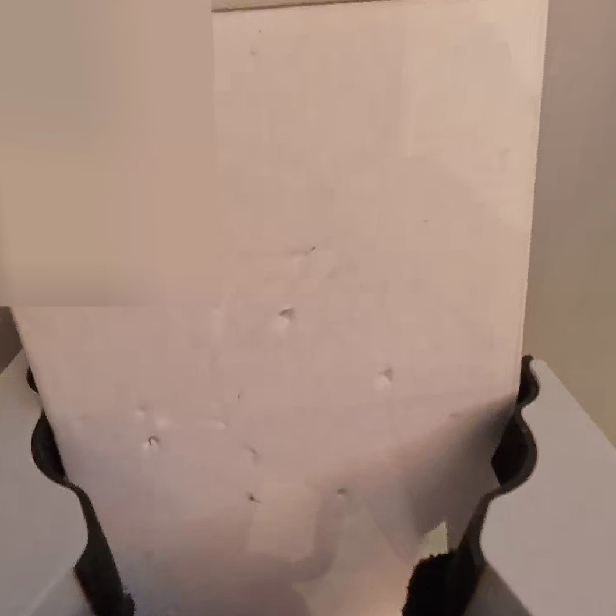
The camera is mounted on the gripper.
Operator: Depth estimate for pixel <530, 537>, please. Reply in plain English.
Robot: It's about 7 centimeters away.
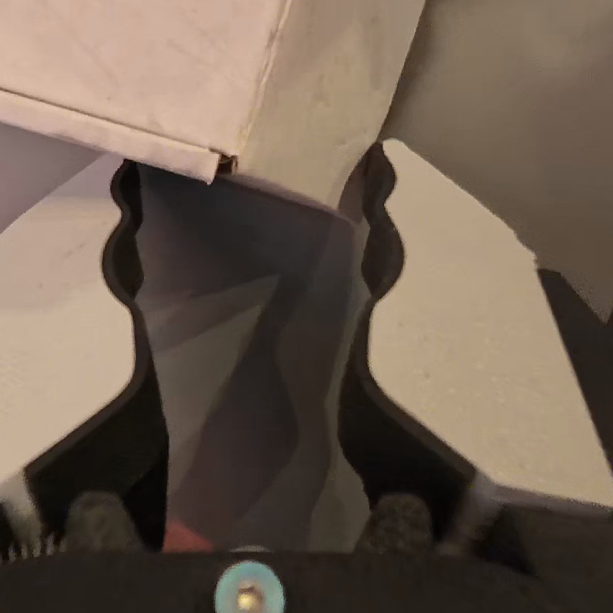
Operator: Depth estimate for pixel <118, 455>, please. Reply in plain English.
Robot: It's about 7 centimeters away.
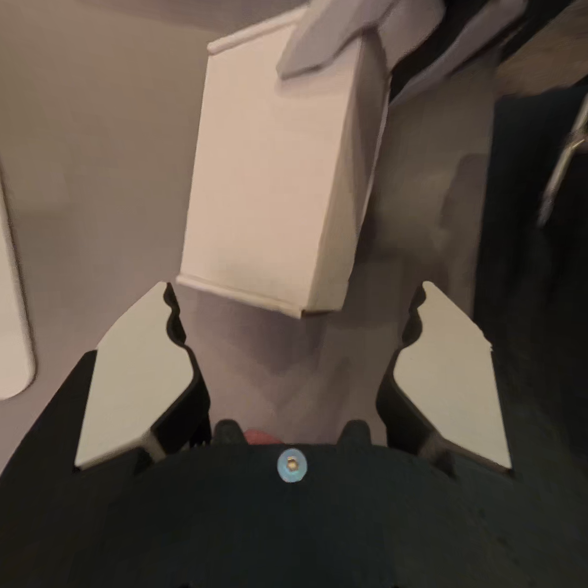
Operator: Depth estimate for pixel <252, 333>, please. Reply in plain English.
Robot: It's about 23 centimeters away.
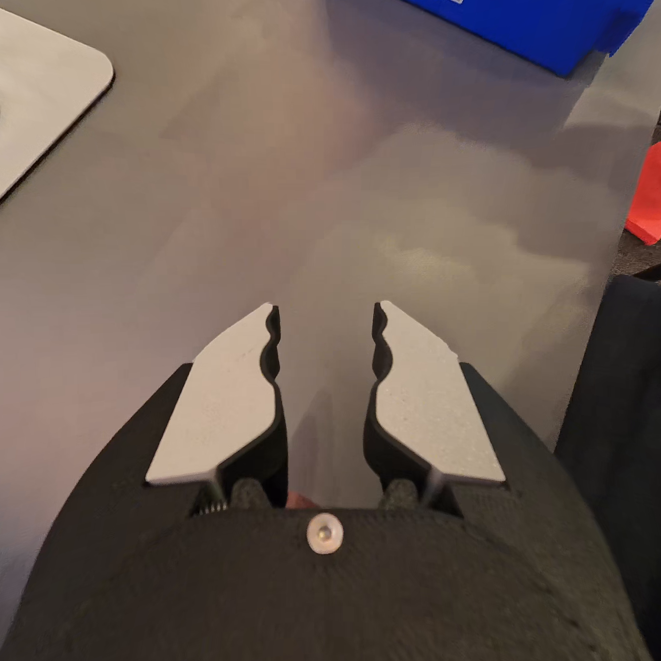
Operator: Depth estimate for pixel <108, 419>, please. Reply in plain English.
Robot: It's about 17 centimeters away.
